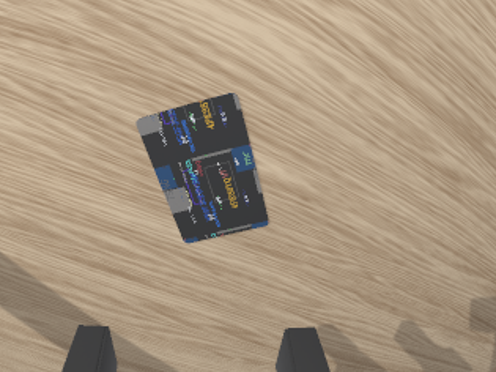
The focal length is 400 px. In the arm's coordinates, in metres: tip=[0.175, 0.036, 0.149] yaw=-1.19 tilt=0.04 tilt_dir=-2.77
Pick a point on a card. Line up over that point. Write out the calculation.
Card: at (205, 167)
Spot straight below the gripper: (198, 173)
Error right in the picture ≈ 0.003 m
Error up in the picture ≈ 0.003 m
Picture right, in the arm's axes = (cos(yaw), sin(yaw)) = (cos(-1.19), sin(-1.19)) = (0.372, -0.928)
Picture up, in the arm's axes = (-sin(yaw), cos(yaw)) = (0.928, 0.372)
Move = error right * picture right + error up * picture up = 0.003 * (0.372, -0.928) + 0.003 * (0.928, 0.372) = (0.004, -0.002) m
Goal = tip + move = (0.175, 0.036) + (0.004, -0.002) = (0.179, 0.034) m
Length of the move = sqrt(0.004^2 + (-0.002)^2) = 0.004 m
Lined up before moving (within 0.02 m)? 0.004 < 0.02, so yes
